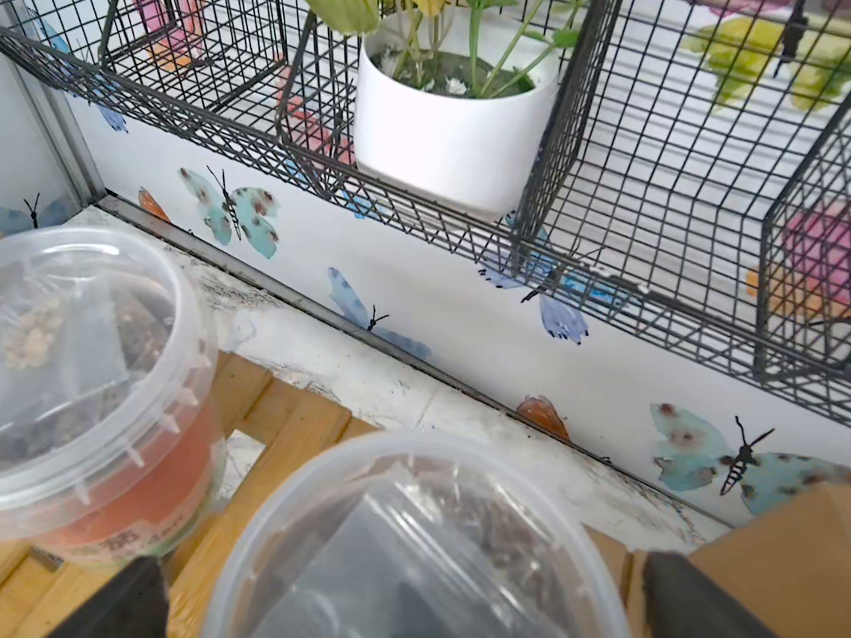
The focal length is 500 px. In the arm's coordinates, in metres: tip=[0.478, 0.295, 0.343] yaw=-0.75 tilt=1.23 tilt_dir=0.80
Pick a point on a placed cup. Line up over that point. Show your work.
Placed cup: at (28, 410)
Spot straight below the gripper: (396, 589)
Gap right in the picture ≈ -0.073 m
Gap up in the picture ≈ 0.025 m
Picture right, in the arm's axes = (cos(yaw), sin(yaw)) = (cos(-0.75), sin(-0.75)) = (0.732, -0.682)
Picture up, in the arm's axes = (-sin(yaw), cos(yaw)) = (0.682, 0.732)
Move = gap right · picture right + gap up · picture up = -0.073 · (0.732, -0.682) + 0.025 · (0.682, 0.732) = (-0.036, 0.068) m
Target = tip + move = (0.478, 0.295) + (-0.036, 0.068) = (0.442, 0.363) m
Distance to move = √((-0.036)² + 0.068²) = 0.077 m
Lined up already (within 0.02 m)? 0.077 ≥ 0.02, so no
